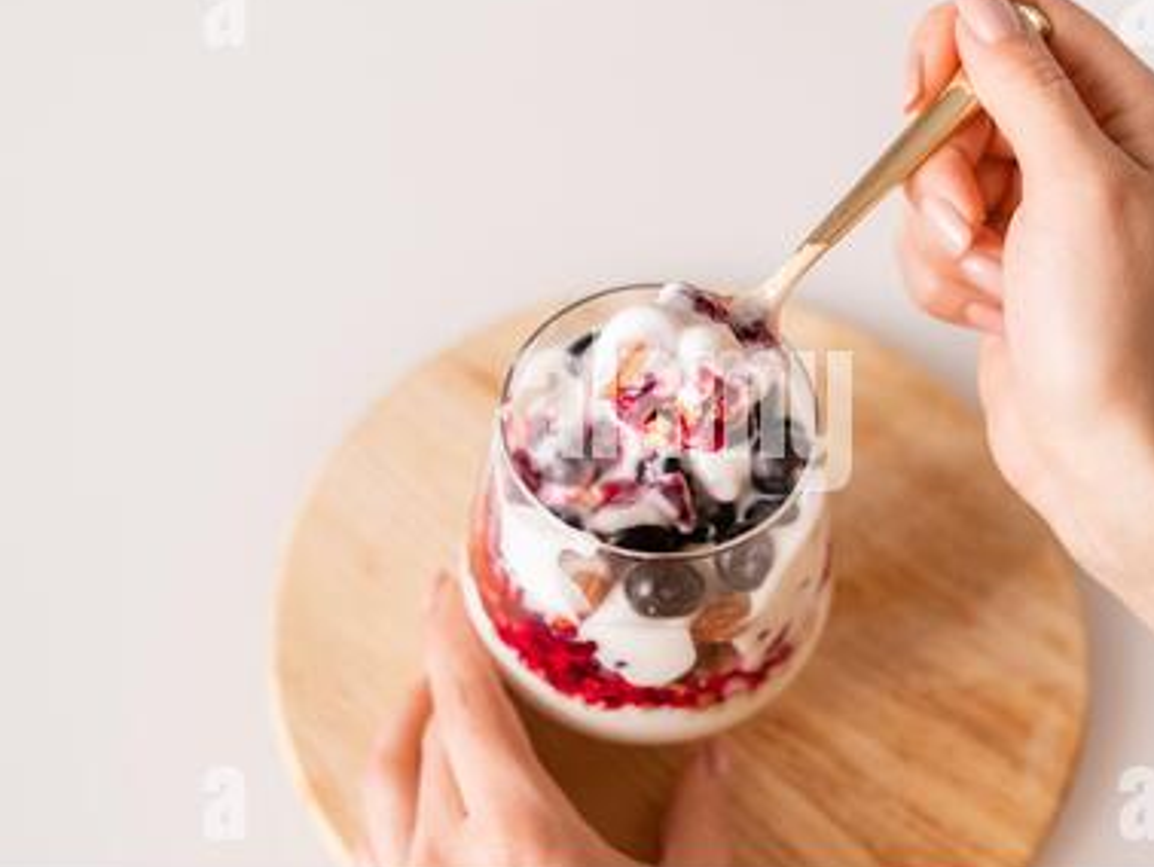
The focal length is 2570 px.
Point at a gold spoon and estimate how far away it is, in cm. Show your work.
Pixel: (871, 190)
Edges: (743, 322), (1042, 13)
Size in pixels = sqrt((1042 - 743)^2 + (322 - 13)^2) = 430 px
Actual size: about 10.2 cm
Distance from the camera = focal length * actual size / size in pixels = 2570 * 10.2 / 430 = 61.0 cm
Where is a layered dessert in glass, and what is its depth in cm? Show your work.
Pixel: (651, 517)
Edges: (639, 737), (670, 285)
Size in pixels = sqrt((670 - 639)^2 + (737 - 285)^2) = 453 px
Actual size: about 10.2 cm
Distance from the camera = focal length * actual size / size in pixels = 2570 * 10.2 / 453 = 57.9 cm
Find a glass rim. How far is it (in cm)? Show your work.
Pixel: (596, 538)
Edges: (502, 389), (792, 508)
Size in pixels = sqrt((792 - 502)^2 + (508 - 389)^2) = 313 px
Actual size: about 6.9 cm
Distance from the camera = focal length * actual size / size in pixels = 2570 * 6.9 / 313 = 56.7 cm
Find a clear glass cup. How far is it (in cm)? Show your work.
Pixel: (602, 590)
Edges: (474, 505), (798, 663)
Size in pixels = sqrt((798 - 474)^2 + (663 - 505)^2) = 360 px
Actual size: about 8.3 cm
Distance from the camera = focal length * actual size / size in pixels = 2570 * 8.3 / 360 = 59.3 cm
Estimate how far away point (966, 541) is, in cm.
68.1
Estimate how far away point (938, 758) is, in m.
0.655
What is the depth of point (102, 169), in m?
0.746
